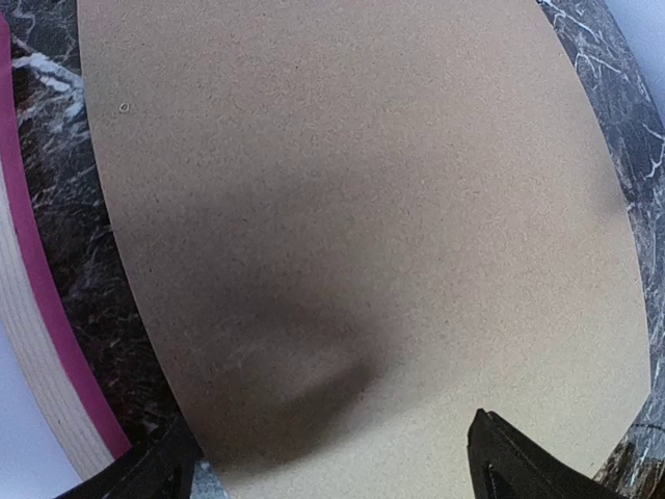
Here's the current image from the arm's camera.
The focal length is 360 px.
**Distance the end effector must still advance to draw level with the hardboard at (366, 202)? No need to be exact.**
6 centimeters

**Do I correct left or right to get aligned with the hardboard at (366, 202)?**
right

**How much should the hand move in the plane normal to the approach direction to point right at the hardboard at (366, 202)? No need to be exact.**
1 centimeter to the right; 5 centimeters up

